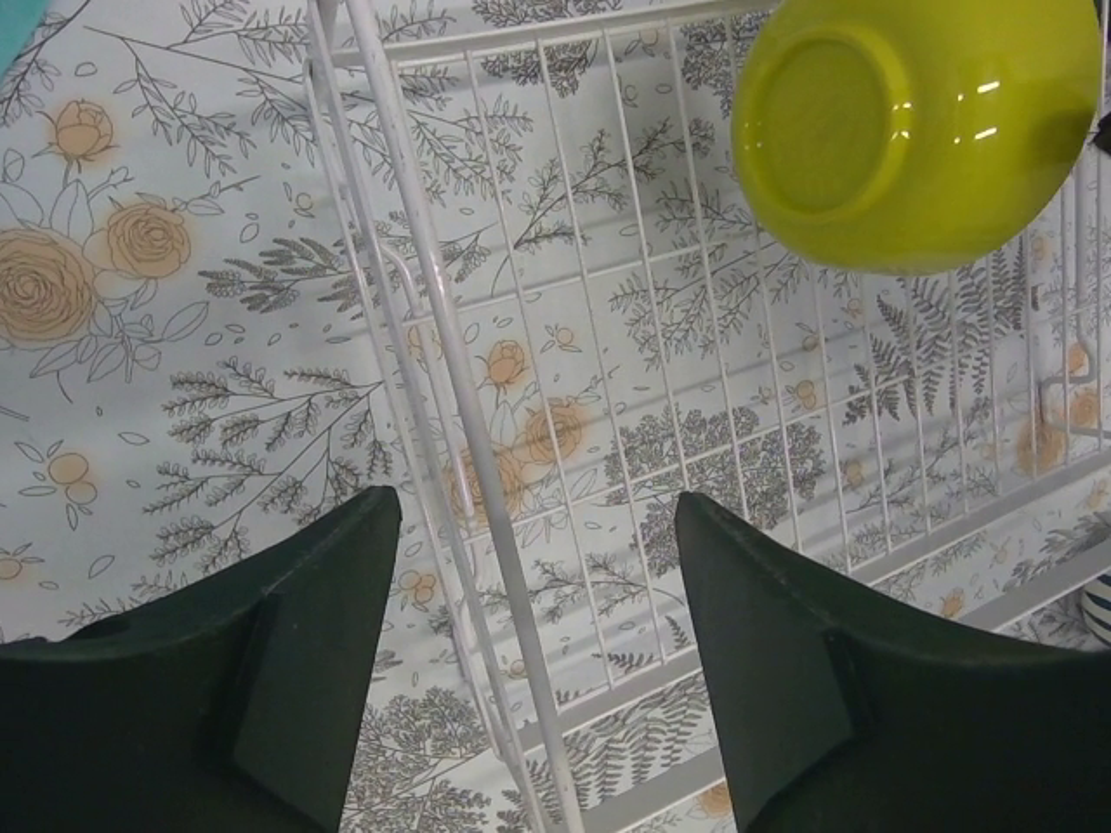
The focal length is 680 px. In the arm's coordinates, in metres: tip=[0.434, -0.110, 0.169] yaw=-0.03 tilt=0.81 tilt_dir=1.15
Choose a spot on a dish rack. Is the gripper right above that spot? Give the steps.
Dish rack: pixel (419, 320)
Going straight down, the gripper lands at: (415, 421)
Error right in the picture ~ 0.005 m
Error up in the picture ~ 0.040 m
Picture right, in the arm's axes = (cos(yaw), sin(yaw)) = (cos(-0.03), sin(-0.03)) = (1.000, -0.030)
Picture up, in the arm's axes = (-sin(yaw), cos(yaw)) = (0.030, 1.000)
Move = error right * picture right + error up * picture up = 0.005 * (1.000, -0.030) + 0.040 * (0.030, 1.000) = (0.006, 0.040) m
New position = tip + move = (0.434, -0.110) + (0.006, 0.040) = (0.440, -0.070) m
Length of the move = sqrt(0.006**2 + 0.040**2) = 0.040 m
Lined up (within 0.02 m)? 0.040 >= 0.02, so no
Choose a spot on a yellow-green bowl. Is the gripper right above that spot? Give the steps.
Yellow-green bowl: pixel (908, 131)
Going straight down, the gripper lands at: (415, 421)
Error right in the picture ~ 0.117 m
Error up in the picture ~ 0.094 m
Picture right, in the arm's axes = (cos(yaw), sin(yaw)) = (cos(-0.03), sin(-0.03)) = (1.000, -0.030)
Picture up, in the arm's axes = (-sin(yaw), cos(yaw)) = (0.030, 1.000)
Move = error right * picture right + error up * picture up = 0.117 * (1.000, -0.030) + 0.094 * (0.030, 1.000) = (0.120, 0.090) m
New position = tip + move = (0.434, -0.110) + (0.120, 0.090) = (0.554, -0.020) m
Length of the move = sqrt(0.120**2 + 0.090**2) = 0.150 m
Lined up (within 0.02 m)? 0.150 >= 0.02, so no
